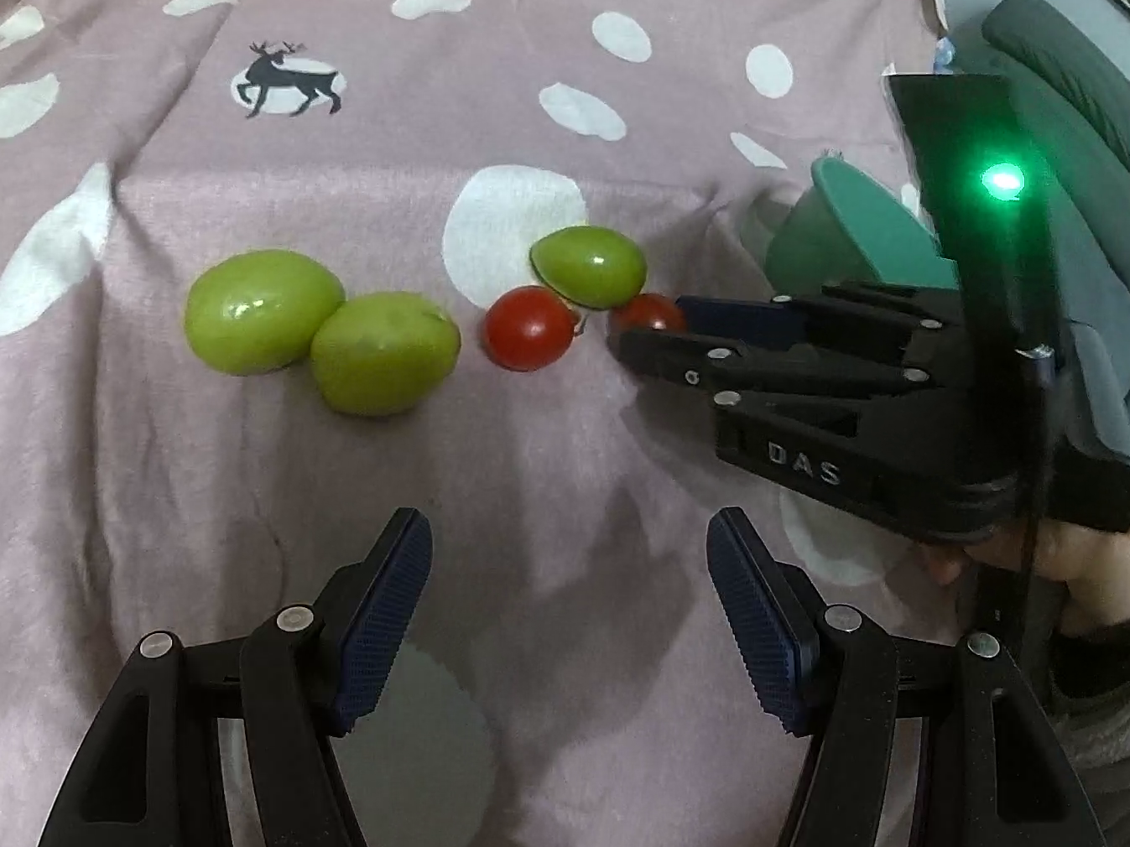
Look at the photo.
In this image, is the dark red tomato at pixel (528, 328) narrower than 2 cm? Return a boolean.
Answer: false
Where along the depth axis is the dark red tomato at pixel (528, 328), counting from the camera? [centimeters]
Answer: 17 cm
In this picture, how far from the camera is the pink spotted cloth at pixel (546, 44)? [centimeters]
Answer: 37 cm
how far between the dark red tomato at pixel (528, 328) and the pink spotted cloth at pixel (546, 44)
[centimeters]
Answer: 33 cm
